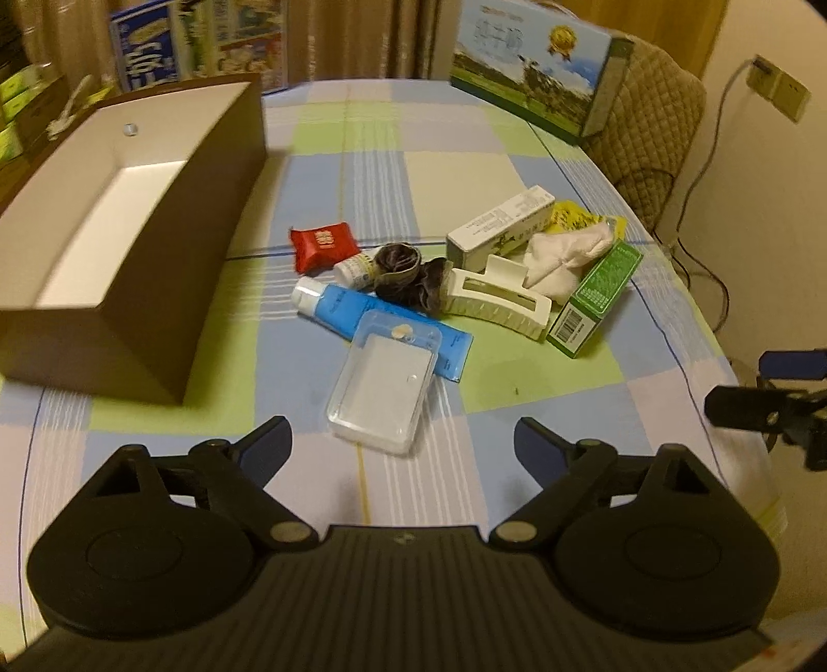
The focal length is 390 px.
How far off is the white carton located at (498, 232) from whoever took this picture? 31.9cm
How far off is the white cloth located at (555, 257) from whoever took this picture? 29.8cm
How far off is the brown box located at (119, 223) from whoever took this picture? 34.7cm
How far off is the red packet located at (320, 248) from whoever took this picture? 31.9cm
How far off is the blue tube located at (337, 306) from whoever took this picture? 28.3cm
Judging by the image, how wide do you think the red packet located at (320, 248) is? 3.7cm
